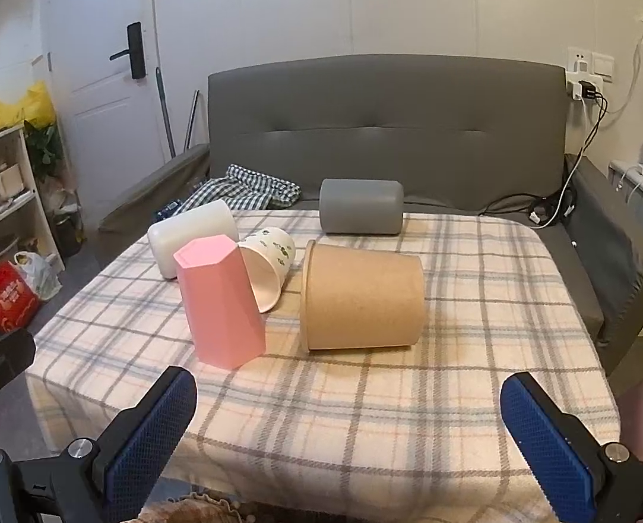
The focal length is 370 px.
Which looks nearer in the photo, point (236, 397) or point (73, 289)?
point (236, 397)

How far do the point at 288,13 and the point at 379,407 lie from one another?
1219 mm

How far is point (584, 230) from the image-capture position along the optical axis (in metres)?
0.733

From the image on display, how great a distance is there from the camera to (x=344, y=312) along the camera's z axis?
10.02 inches

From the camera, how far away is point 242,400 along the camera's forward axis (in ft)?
0.845

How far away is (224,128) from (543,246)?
3.534 feet

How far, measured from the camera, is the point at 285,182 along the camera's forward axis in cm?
114.4

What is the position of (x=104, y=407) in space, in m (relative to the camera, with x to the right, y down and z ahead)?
(-0.187, 0.122, 0.254)

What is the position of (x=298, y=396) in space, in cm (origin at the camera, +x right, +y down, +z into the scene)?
(-1.8, 10.0, 25.8)

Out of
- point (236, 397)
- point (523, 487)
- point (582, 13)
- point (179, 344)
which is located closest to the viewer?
point (523, 487)

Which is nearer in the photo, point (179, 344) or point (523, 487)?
point (523, 487)

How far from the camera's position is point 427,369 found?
267 mm

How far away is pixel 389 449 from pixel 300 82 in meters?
1.069

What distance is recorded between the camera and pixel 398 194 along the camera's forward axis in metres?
0.435

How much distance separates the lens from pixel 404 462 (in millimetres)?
201

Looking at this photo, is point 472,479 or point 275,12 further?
point 275,12

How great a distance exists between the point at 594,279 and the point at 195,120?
1.422 meters

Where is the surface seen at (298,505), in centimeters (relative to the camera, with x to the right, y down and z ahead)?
(-2.0, 17.8, 22.5)

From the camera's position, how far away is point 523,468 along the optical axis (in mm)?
178

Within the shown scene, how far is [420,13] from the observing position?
35.50 inches

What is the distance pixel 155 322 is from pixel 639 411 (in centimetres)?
50.6

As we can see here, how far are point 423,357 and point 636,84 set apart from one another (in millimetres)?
1230

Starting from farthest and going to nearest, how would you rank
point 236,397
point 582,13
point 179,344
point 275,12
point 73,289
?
1. point 73,289
2. point 275,12
3. point 582,13
4. point 179,344
5. point 236,397
